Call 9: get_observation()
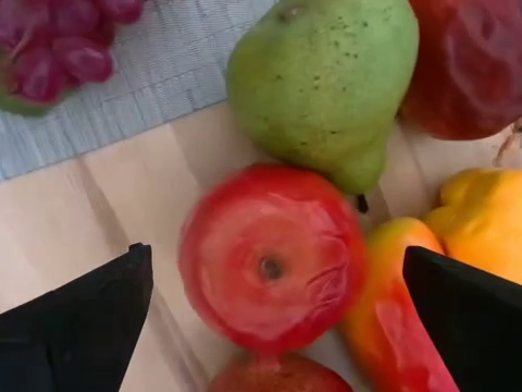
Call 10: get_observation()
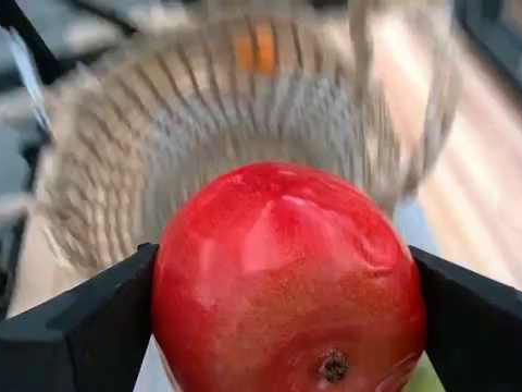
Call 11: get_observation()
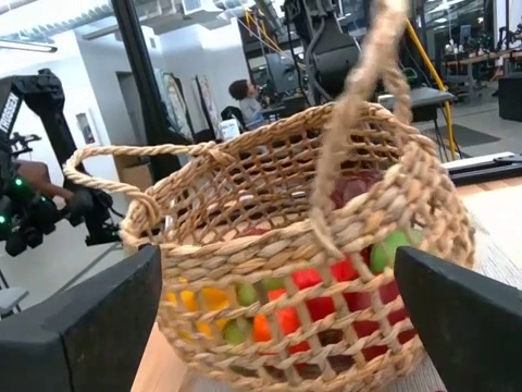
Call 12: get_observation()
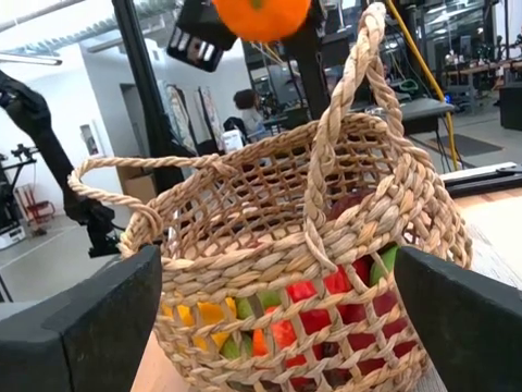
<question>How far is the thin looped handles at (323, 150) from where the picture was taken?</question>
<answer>From the lens, the thin looped handles at (323, 150) is about 17.0 centimetres away.</answer>
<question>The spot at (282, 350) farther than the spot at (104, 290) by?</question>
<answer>The spot at (282, 350) is more remote from the camera than the spot at (104, 290) by 13.0 centimetres.</answer>
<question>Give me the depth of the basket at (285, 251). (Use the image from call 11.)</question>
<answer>The distance from the camera to the basket at (285, 251) is 18.7 centimetres.</answer>
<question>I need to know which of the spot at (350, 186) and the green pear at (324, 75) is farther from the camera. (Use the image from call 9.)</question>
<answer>Ranking the spot at (350, 186) and the green pear at (324, 75) by depth, the farther comes out as the spot at (350, 186).</answer>
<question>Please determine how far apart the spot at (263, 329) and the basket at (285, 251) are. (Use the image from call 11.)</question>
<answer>The direct distance between the spot at (263, 329) and the basket at (285, 251) works out to 5.8 centimetres.</answer>
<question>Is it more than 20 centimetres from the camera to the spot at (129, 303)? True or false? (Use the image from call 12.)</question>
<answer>False.</answer>
